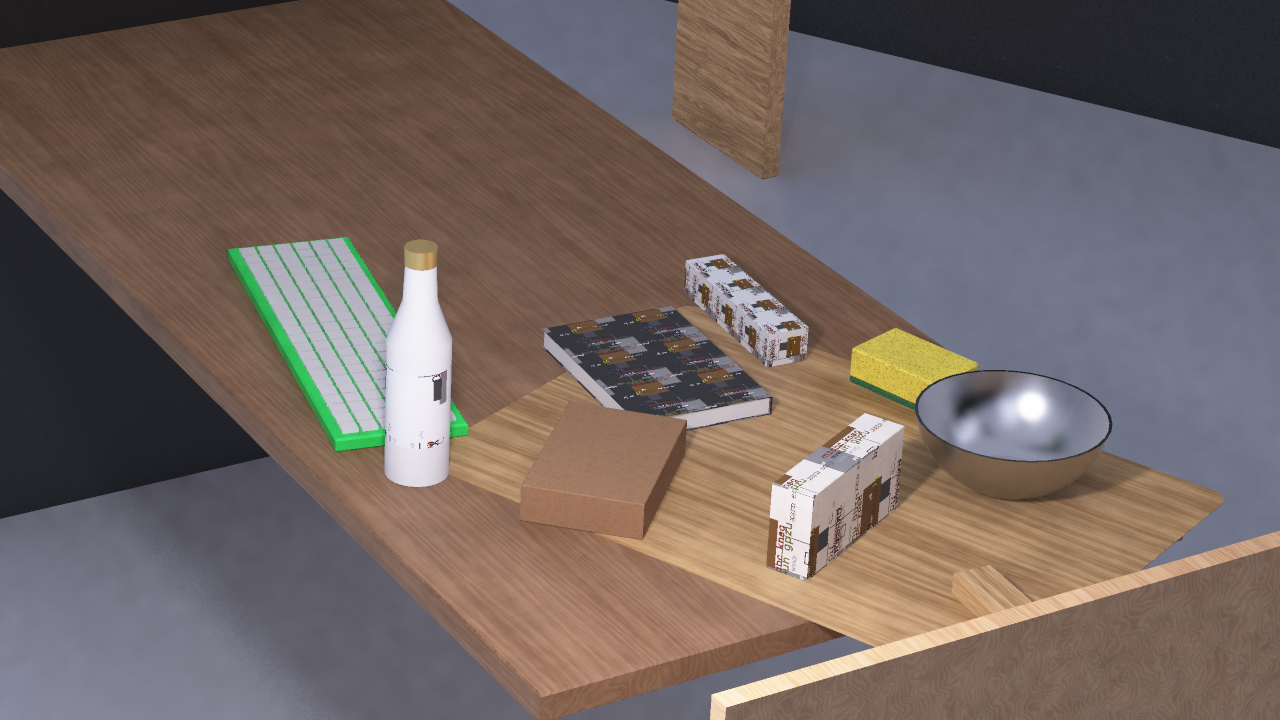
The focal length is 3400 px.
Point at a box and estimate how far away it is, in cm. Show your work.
Location: (746, 310)
Endpoints: (727, 331), (763, 289)
Size in the image = sqrt((763 - 727)**2 + (331 - 289)**2) = 55 px
Physical size ~ 5.7 cm
Distance = focal length * physical size / size in the image = 3400 * 5.7 / 55 = 352.4 cm
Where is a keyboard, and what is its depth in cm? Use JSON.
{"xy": [328, 332], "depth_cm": 337.9}
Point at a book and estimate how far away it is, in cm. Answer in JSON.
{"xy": [657, 368], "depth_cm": 333.7}
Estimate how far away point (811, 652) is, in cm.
413.0
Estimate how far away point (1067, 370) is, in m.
4.843
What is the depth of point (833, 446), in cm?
306.7
